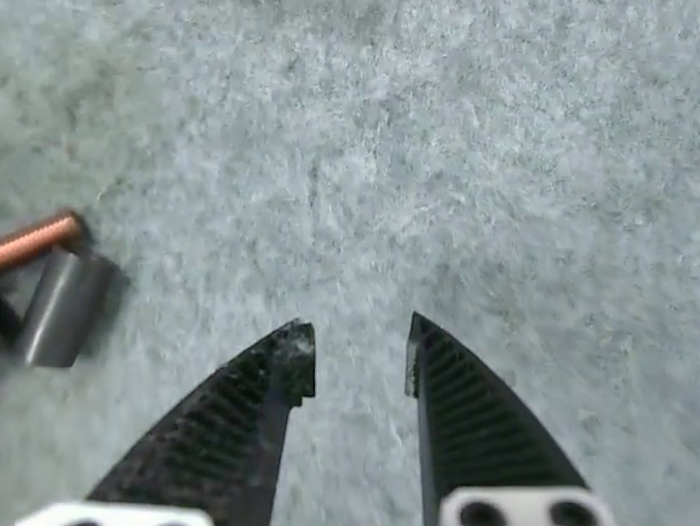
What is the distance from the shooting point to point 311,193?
0.600 feet

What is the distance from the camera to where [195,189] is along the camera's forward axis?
179 millimetres

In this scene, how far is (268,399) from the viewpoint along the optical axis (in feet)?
0.354

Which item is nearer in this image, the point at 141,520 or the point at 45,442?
the point at 141,520

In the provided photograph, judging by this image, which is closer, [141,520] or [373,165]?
[141,520]

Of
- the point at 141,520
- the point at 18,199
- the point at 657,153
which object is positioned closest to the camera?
the point at 141,520

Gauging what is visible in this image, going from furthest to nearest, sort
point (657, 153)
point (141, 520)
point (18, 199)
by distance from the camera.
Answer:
point (657, 153) > point (18, 199) > point (141, 520)

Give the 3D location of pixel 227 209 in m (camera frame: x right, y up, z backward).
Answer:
(-0.040, 0.018, -0.180)

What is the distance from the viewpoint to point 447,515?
75 mm

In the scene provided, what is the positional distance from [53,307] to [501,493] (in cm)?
13.7

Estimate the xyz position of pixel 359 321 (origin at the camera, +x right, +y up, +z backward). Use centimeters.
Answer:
(0.3, -2.0, -18.6)

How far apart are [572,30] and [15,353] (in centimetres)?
20.7

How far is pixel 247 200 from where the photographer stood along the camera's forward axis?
18.1 cm

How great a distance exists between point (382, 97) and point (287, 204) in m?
0.048

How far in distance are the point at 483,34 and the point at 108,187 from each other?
0.134 meters

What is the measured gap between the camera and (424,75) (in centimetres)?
18.6

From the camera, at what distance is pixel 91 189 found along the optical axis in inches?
6.92

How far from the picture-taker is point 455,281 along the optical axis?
0.189 m

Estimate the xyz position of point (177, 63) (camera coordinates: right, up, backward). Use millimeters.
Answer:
(-55, 64, -177)

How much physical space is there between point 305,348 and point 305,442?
2.93 inches

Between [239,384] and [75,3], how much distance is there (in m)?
0.139

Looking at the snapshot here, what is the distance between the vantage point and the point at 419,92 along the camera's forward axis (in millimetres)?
186
